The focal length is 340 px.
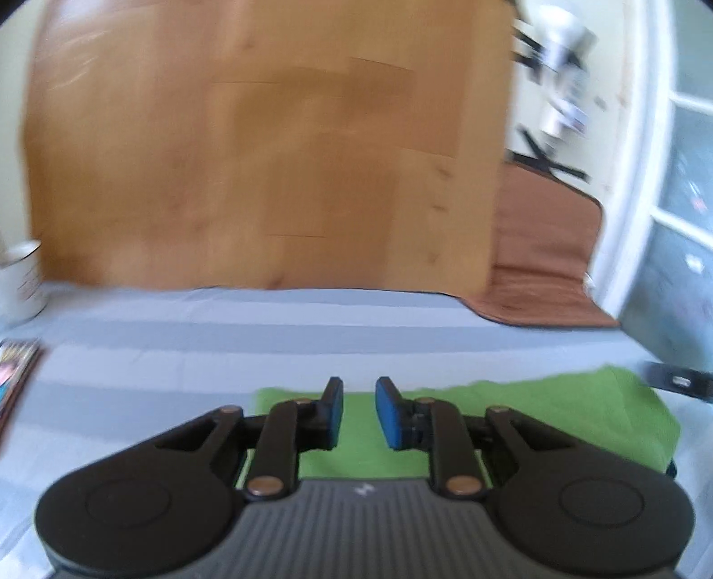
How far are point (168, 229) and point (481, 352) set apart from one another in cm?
44.5

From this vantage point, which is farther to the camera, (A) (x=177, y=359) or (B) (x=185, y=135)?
(B) (x=185, y=135)

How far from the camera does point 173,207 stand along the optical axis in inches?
15.90

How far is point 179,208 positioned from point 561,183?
25.24 inches

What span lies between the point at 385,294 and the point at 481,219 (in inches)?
7.79

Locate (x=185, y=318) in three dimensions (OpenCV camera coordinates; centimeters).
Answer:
(-20.2, 3.2, 35.9)

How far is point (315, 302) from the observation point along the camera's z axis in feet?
1.479

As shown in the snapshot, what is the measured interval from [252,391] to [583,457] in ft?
0.855

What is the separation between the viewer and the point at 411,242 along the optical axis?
1.656 ft

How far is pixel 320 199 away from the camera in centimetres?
45.2

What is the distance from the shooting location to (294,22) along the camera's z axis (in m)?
0.330

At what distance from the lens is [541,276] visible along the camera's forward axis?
0.578 metres

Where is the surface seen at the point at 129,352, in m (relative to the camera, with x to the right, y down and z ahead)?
(-0.231, 0.061, 0.280)

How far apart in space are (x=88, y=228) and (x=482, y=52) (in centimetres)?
65.1

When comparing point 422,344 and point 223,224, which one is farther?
point 223,224

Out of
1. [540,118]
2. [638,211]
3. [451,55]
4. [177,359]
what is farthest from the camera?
[638,211]

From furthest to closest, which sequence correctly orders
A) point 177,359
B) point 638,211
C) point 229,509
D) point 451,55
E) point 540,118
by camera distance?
1. point 638,211
2. point 540,118
3. point 451,55
4. point 177,359
5. point 229,509

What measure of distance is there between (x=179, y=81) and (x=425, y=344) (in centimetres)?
46.0

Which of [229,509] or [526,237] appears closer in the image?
[229,509]

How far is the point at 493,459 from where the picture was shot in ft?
0.254

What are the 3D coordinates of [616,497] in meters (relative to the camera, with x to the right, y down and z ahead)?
(0.052, 0.040, 0.041)

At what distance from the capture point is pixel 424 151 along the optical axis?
0.453 meters

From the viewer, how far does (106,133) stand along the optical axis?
32.4 centimetres
